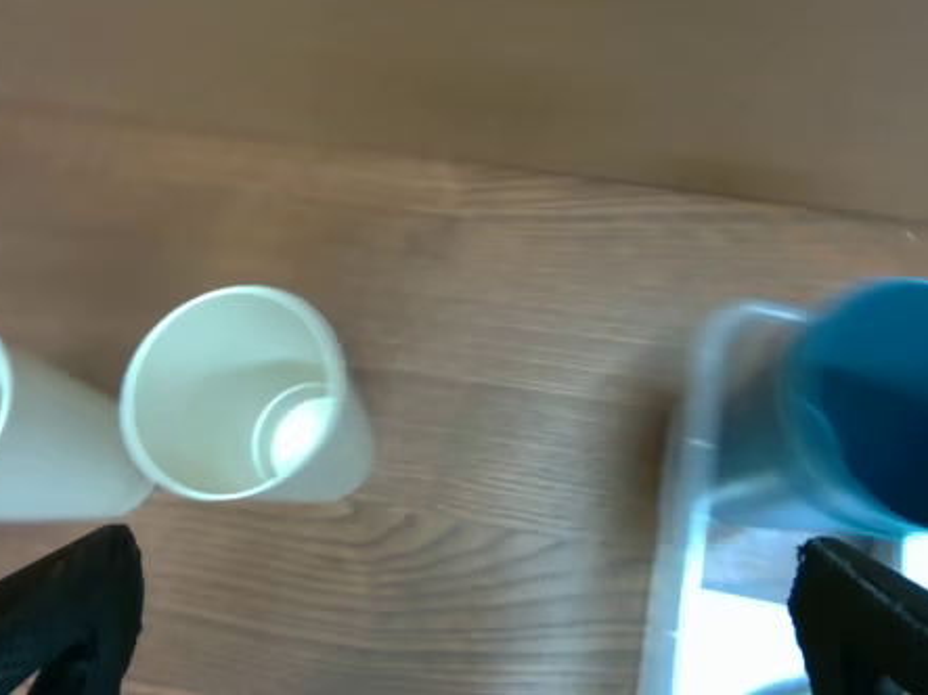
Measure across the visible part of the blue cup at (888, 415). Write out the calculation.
Actual size ≈ 9.4 cm
Opposite edges: (879, 535), (900, 278)
Apparent size = √((900 − 879)² + (535 − 278)²) = 258 px
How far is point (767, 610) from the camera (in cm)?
40.1
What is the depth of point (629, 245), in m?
0.486
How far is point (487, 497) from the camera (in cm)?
43.0
